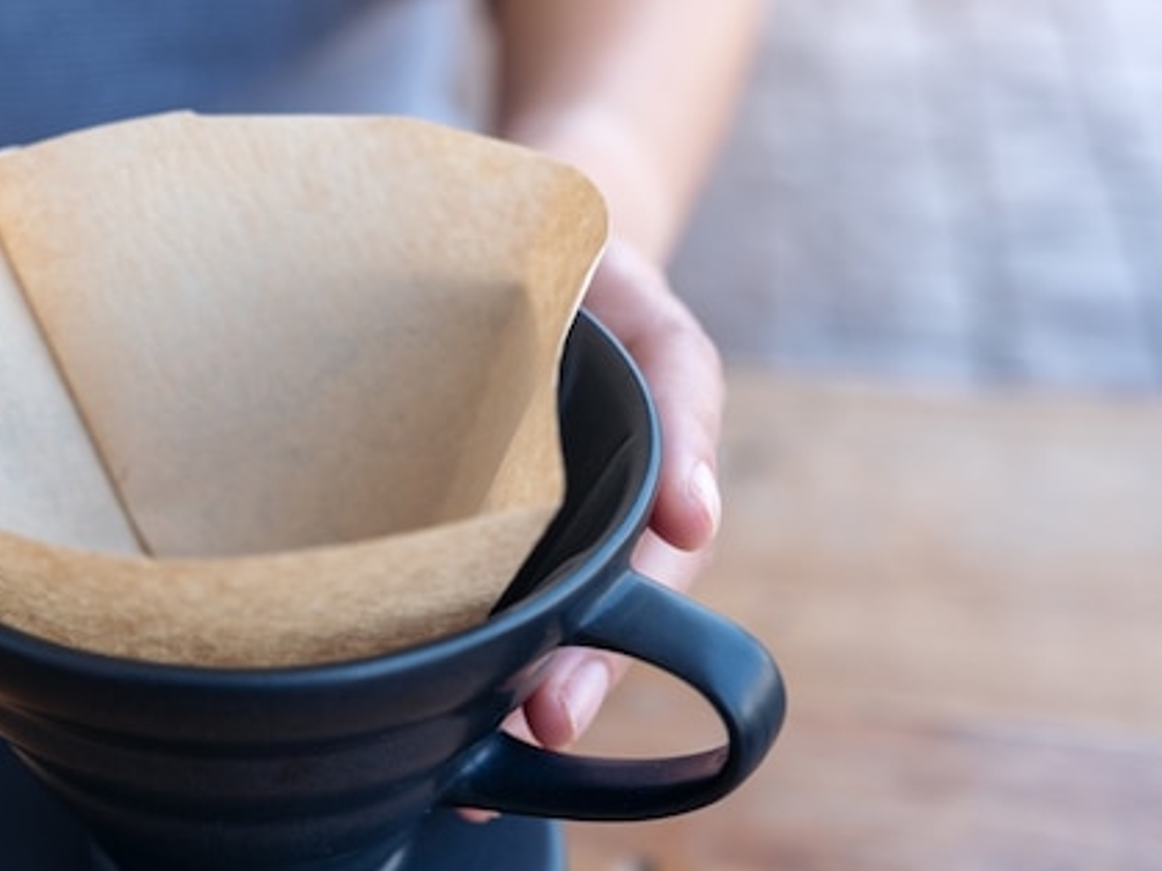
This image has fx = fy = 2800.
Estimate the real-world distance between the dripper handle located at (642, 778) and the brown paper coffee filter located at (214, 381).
10.5 cm.
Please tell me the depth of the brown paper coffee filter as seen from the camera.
45.8 cm.
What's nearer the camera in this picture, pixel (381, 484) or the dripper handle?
The dripper handle.
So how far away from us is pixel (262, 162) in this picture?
44.1 cm.
